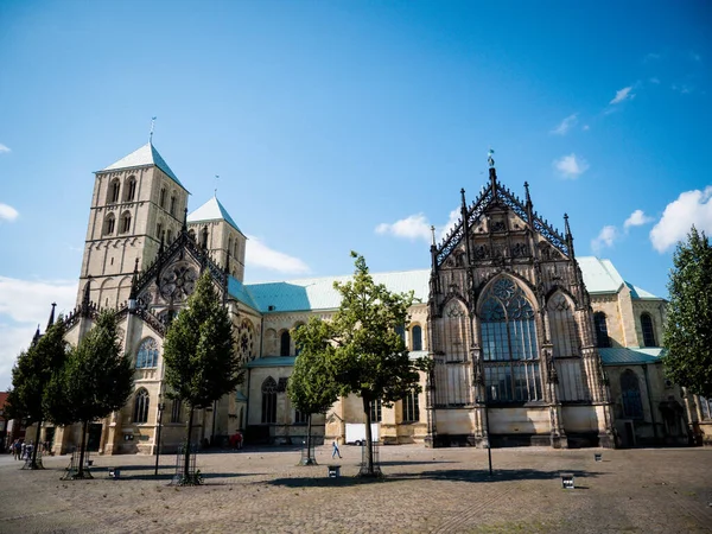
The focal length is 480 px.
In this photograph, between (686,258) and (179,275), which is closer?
(686,258)

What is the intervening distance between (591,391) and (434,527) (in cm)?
3315

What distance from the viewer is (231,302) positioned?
50438 millimetres

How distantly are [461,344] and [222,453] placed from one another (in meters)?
22.5

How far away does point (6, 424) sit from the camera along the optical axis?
56.5 metres

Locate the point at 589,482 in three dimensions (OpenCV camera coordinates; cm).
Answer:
(980, 905, 2036)

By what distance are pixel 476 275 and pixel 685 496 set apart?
29.8 meters

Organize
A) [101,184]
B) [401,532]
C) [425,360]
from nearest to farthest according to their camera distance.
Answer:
[401,532] < [425,360] < [101,184]

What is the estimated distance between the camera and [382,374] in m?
24.1

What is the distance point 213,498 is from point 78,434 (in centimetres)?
3377

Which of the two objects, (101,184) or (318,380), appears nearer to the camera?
(318,380)

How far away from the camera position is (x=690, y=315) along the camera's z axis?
102 feet

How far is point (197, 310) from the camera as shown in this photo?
2567 cm

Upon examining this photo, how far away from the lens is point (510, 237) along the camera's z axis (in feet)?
151

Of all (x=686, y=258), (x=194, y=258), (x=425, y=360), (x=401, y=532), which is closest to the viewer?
(x=401, y=532)

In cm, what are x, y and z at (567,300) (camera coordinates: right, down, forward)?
(1890, 302, 4322)

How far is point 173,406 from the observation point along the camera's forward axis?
142 ft

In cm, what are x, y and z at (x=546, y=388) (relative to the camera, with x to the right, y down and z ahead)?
(1625, 1038, 4131)

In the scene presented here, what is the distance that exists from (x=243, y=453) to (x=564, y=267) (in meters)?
32.5

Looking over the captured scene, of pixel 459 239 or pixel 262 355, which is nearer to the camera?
pixel 459 239

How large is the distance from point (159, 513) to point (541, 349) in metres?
35.2

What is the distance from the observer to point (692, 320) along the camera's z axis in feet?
101

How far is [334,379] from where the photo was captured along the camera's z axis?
24.7 metres
